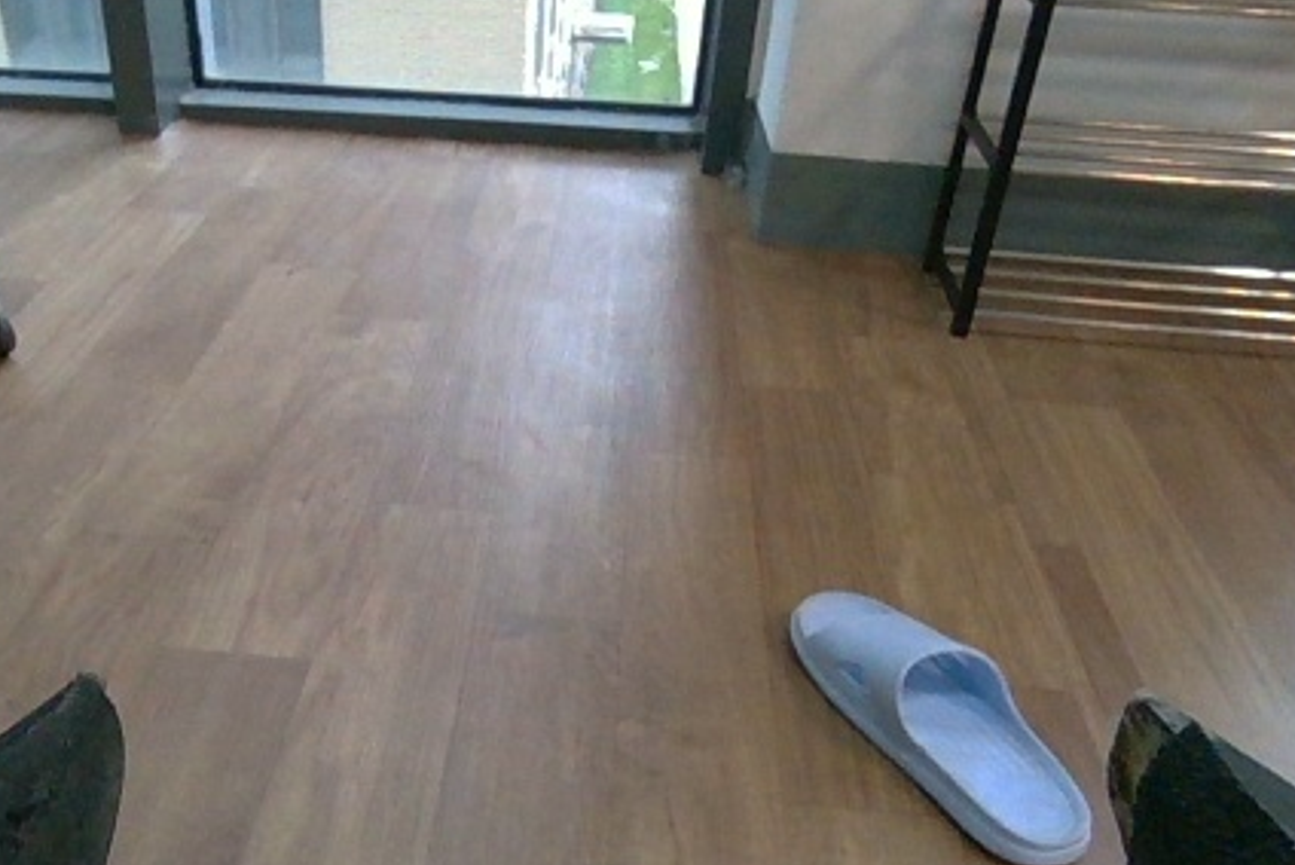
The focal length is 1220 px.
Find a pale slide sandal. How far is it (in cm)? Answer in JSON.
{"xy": [920, 695], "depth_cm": 79.4}
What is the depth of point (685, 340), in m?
1.289
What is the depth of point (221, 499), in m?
1.003
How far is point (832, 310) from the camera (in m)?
1.370
